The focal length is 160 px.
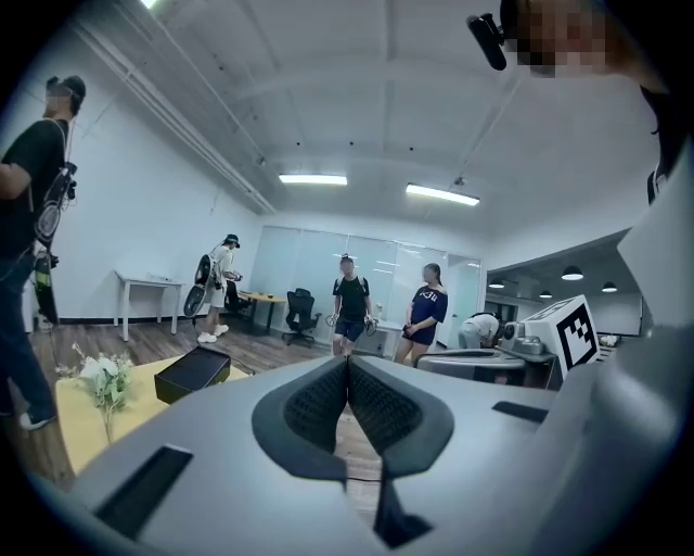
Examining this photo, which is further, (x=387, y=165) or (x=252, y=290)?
(x=252, y=290)

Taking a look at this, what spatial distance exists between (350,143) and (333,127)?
1.590 feet

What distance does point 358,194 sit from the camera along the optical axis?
397.9cm

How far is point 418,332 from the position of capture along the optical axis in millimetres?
1812

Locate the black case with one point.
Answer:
(193,374)

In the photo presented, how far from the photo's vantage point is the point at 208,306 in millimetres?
2961

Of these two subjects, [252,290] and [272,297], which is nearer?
[272,297]

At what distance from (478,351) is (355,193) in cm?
442.3

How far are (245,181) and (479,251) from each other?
563.1 centimetres

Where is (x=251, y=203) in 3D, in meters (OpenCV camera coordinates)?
(-2.497, -1.865, 3.692)

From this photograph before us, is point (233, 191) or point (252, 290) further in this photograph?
point (252, 290)

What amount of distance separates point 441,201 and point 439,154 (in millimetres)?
1400

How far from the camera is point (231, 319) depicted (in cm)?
335.8

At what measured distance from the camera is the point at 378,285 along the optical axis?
3.629 metres

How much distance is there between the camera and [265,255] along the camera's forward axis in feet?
13.083

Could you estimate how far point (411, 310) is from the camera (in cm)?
202.7

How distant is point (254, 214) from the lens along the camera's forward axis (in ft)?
12.759

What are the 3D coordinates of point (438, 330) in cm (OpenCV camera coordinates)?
(212.4, 128.6, 346.3)
